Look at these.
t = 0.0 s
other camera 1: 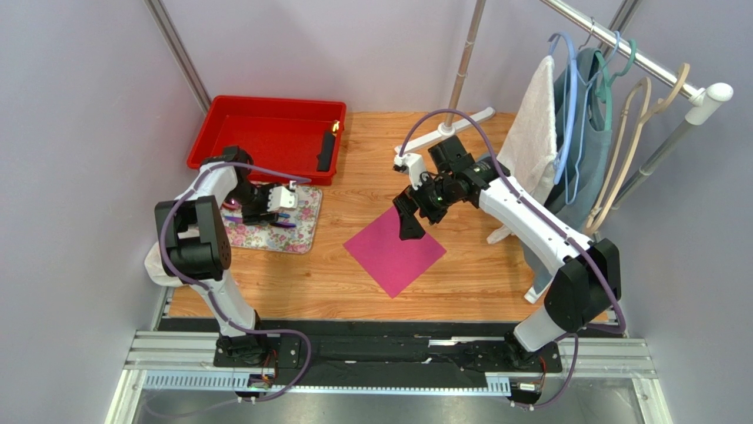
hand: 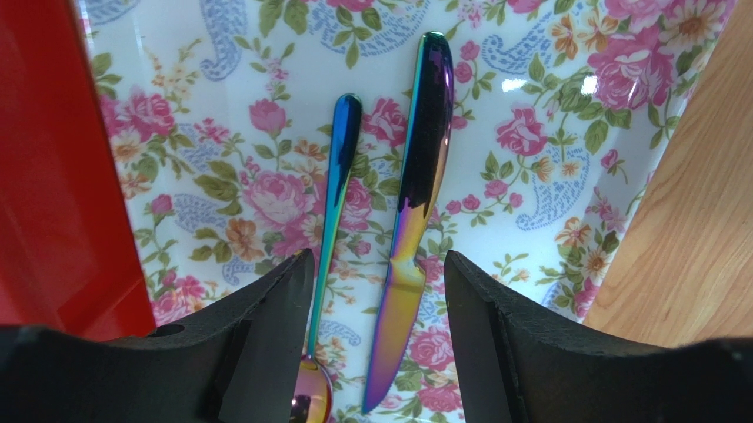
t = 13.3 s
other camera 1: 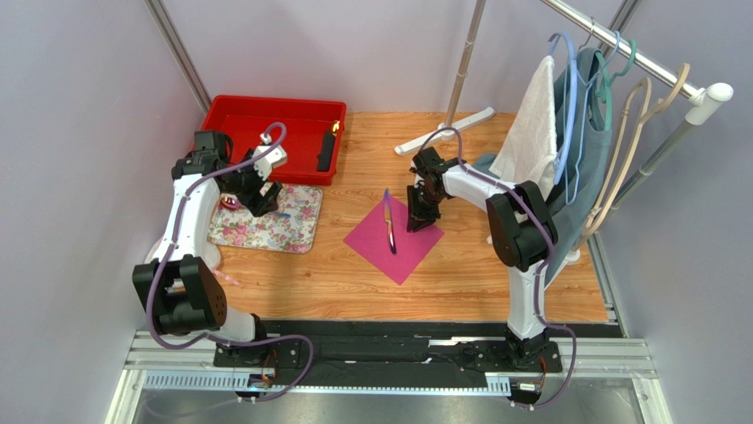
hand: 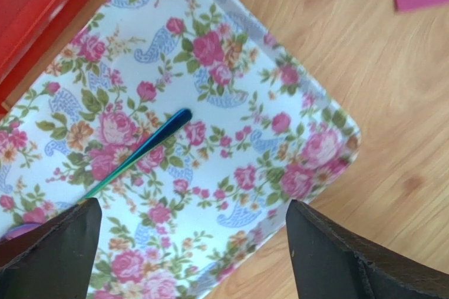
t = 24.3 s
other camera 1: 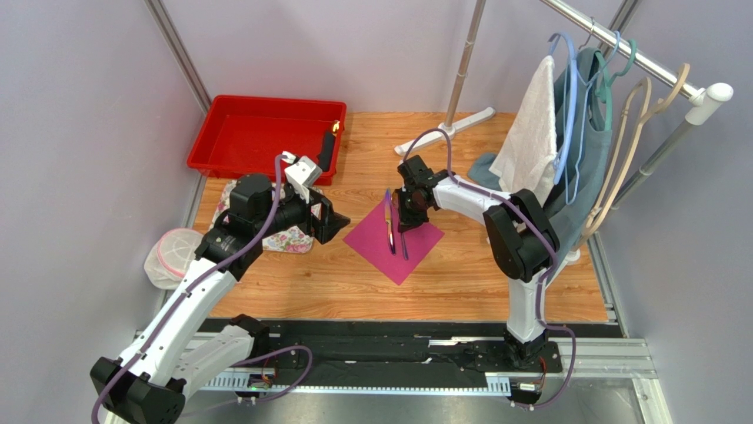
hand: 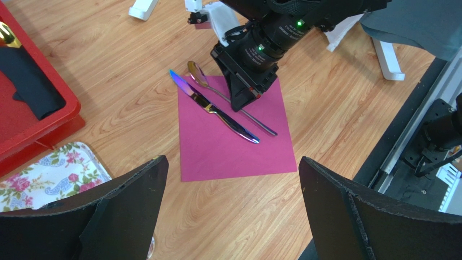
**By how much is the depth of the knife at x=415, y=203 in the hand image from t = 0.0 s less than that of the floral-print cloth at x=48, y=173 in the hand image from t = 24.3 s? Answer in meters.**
0.189 m.

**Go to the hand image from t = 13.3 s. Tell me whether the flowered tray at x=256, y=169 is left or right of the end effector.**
Right.

